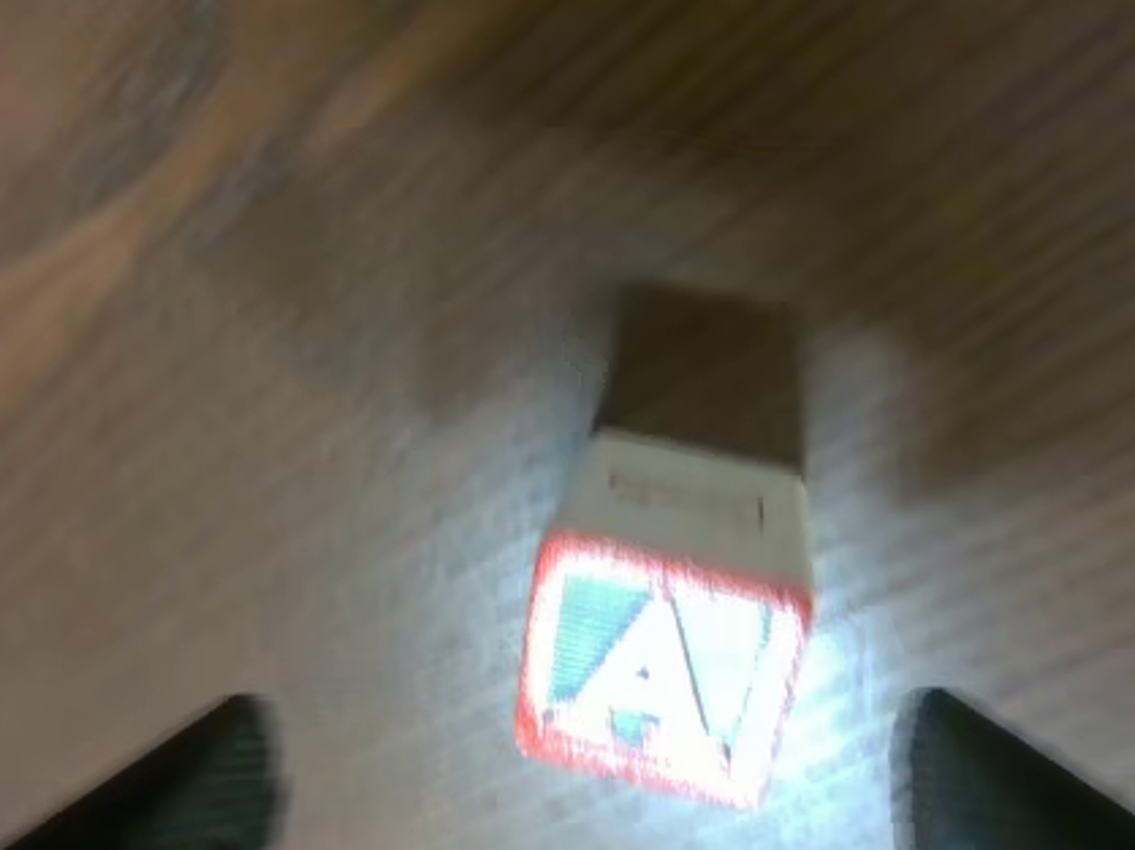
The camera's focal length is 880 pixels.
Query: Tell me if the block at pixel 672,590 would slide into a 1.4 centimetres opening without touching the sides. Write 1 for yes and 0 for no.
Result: 0
